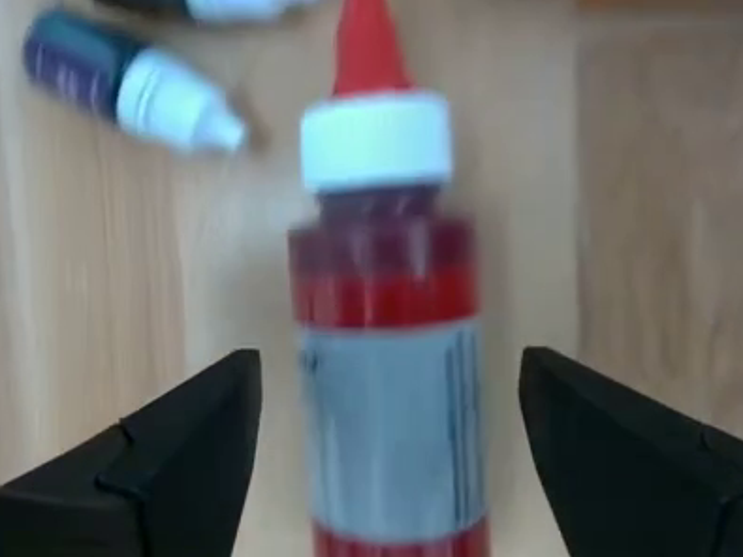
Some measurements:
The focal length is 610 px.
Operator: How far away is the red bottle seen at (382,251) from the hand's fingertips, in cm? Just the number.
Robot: 2.5
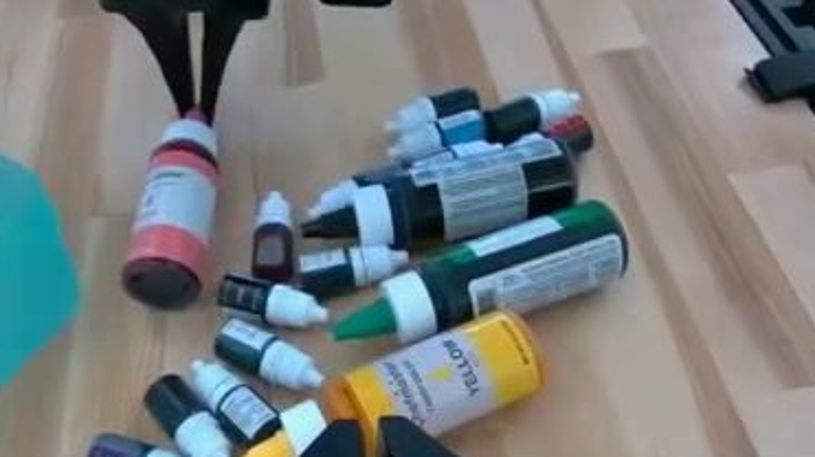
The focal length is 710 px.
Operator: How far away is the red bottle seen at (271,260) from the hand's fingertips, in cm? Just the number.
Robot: 21.0
